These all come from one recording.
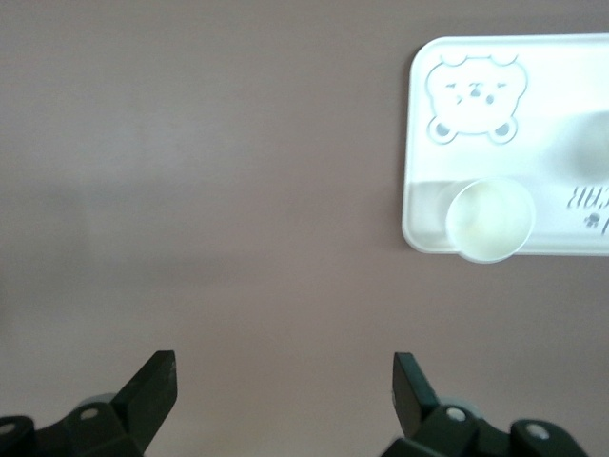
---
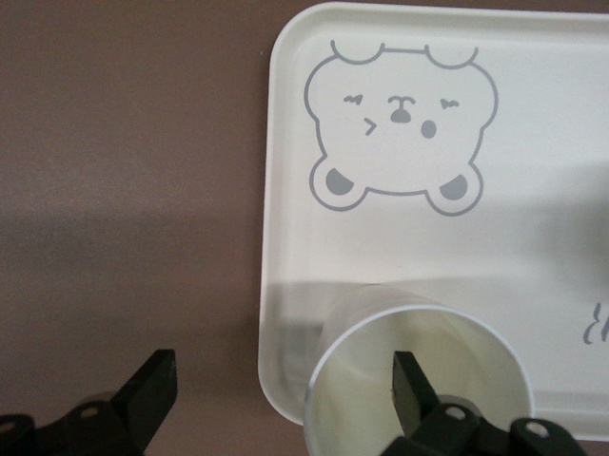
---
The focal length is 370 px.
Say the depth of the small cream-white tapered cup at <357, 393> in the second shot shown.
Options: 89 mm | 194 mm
194 mm

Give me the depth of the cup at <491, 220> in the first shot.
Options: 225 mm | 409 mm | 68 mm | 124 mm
409 mm

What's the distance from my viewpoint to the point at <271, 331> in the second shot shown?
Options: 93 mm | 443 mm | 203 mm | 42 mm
203 mm

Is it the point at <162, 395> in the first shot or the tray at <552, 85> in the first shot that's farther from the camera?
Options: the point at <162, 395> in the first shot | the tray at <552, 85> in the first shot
the tray at <552, 85> in the first shot

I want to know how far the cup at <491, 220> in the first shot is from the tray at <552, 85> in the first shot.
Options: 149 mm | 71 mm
149 mm

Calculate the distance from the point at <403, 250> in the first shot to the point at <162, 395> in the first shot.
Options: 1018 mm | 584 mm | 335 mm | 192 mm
335 mm

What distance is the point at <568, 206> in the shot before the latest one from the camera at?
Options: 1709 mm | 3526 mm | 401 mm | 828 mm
401 mm

